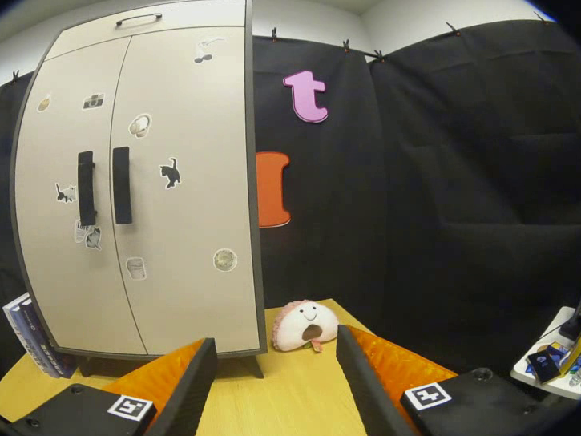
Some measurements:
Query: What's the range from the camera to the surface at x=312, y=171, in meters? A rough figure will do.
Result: It's 1.10m away.
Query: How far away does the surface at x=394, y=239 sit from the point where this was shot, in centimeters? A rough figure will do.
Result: 101cm or so.
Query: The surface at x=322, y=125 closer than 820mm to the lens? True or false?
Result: False.
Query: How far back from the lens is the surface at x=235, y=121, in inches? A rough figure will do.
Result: Approximately 17in.
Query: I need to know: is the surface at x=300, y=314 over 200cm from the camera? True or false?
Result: False.
